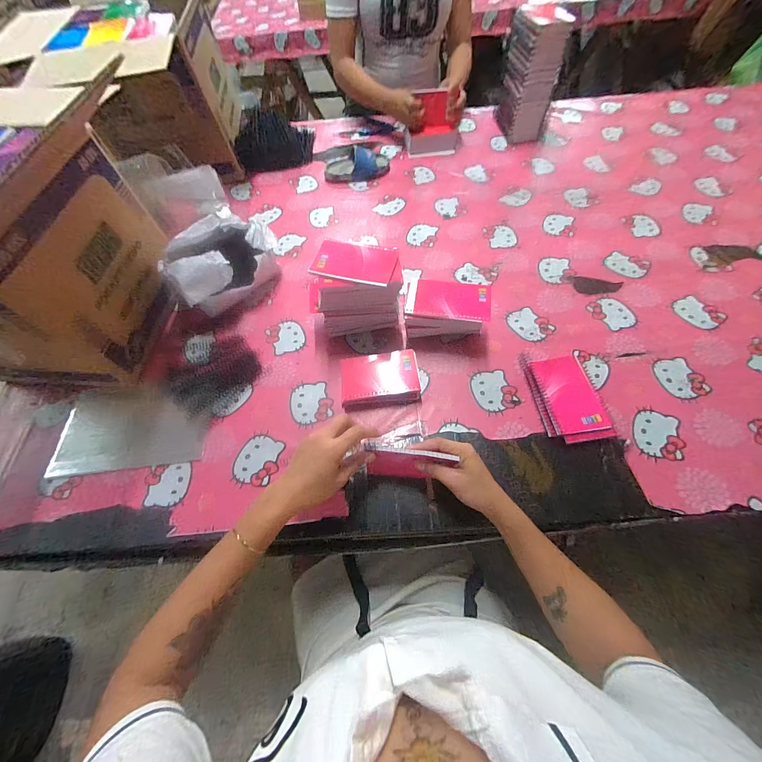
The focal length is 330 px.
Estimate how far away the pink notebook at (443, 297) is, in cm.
56.9
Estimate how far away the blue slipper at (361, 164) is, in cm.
87.4
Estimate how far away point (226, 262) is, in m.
0.59
